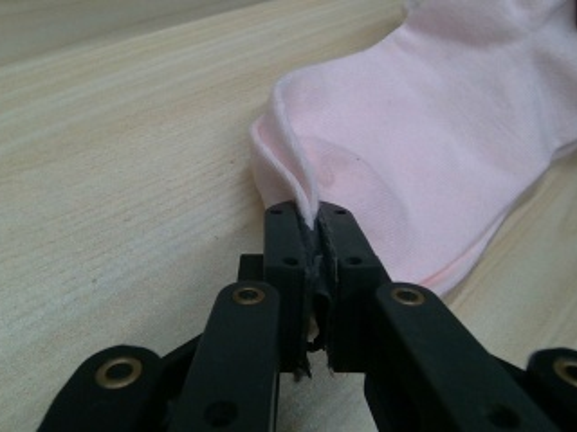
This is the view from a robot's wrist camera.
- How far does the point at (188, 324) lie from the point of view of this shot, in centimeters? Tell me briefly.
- The point at (188, 324) appears at a camera distance of 9.8 cm.
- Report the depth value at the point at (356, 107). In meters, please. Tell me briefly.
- The estimated depth of the point at (356, 107) from the camera is 0.141 m.
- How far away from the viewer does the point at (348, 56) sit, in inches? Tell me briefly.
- The depth of the point at (348, 56) is 6.0 in.
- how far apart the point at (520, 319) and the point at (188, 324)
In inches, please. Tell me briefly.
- The straight-line distance between the point at (520, 319) and the point at (188, 324) is 4.0 in.
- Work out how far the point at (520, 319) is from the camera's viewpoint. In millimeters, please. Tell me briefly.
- The point at (520, 319) appears at a camera distance of 125 mm.
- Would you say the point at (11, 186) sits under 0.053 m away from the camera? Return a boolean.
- false
